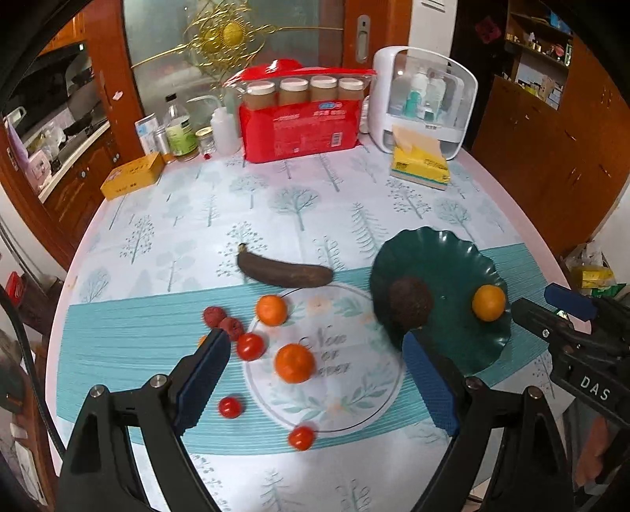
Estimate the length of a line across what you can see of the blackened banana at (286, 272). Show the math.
Actual size ≈ 13.1 cm
Edge pixels: (236, 258), (327, 284)
Apparent size = √((327 − 236)² + (284 − 258)²) = 95 px
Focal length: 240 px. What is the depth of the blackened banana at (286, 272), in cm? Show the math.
Distance = focal length × actual size / apparent size = 240 × 13.1 / 95 = 33.1 cm
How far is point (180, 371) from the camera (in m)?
0.075
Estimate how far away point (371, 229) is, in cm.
39.5
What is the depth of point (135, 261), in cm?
35.2
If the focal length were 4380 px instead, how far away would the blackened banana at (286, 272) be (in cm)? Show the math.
Distance = focal length × actual size / apparent size = 4380 × 13.1 / 95 = 604.0 cm
